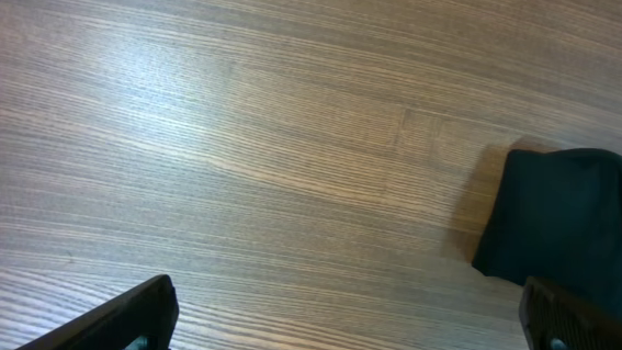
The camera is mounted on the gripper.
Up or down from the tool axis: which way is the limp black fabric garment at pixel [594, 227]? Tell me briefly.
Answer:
Move down.
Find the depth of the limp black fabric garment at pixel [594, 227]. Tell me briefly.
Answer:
Roughly 34.5 centimetres.
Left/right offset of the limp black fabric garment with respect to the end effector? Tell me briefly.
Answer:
23.7 centimetres right.
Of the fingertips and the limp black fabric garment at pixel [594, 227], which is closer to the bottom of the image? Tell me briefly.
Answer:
The fingertips are nearer the bottom of the image than the limp black fabric garment at pixel [594, 227].
